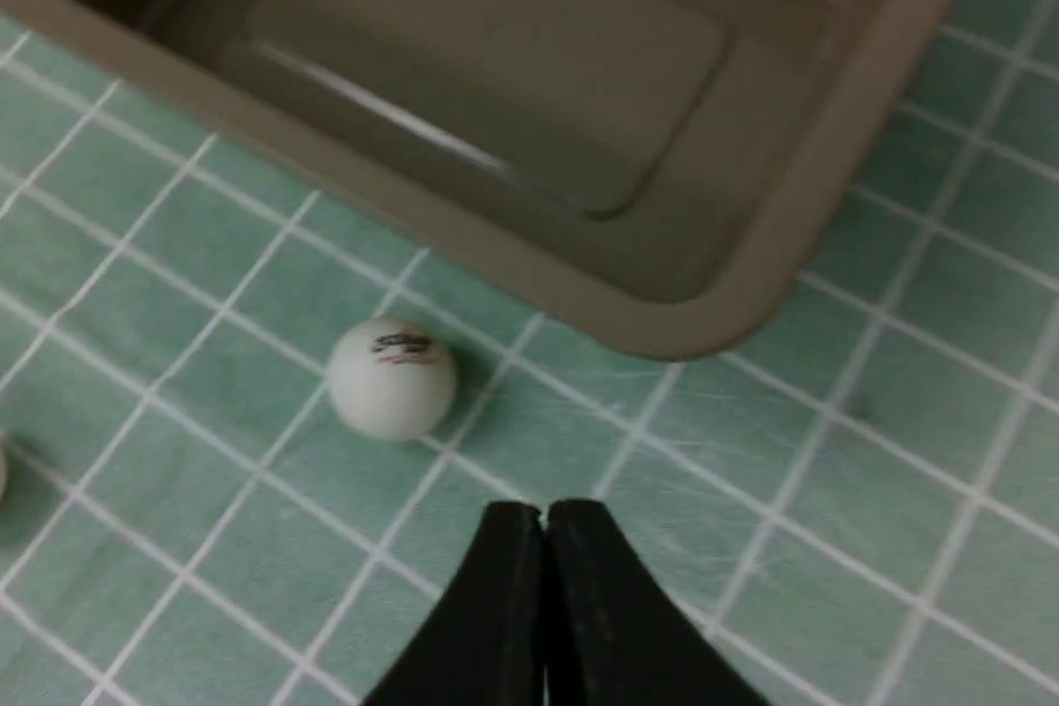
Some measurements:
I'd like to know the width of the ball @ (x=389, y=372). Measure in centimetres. Probably around 3.3 centimetres.
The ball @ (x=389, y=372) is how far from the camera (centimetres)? Maybe 25.7 centimetres.
